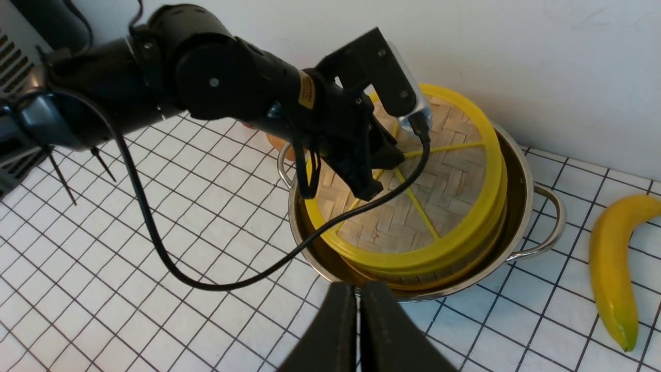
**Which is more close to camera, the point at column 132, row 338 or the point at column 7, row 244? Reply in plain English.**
The nearer to the camera, of the point at column 132, row 338 and the point at column 7, row 244, is the point at column 132, row 338.

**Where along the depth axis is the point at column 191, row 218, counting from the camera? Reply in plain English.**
The photo places the point at column 191, row 218 at a depth of 690 mm.

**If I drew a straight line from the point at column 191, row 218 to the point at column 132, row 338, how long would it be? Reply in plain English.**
Between the point at column 191, row 218 and the point at column 132, row 338, the distance is 179 mm.

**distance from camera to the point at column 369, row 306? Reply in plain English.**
The distance from the camera to the point at column 369, row 306 comes out to 100 mm.

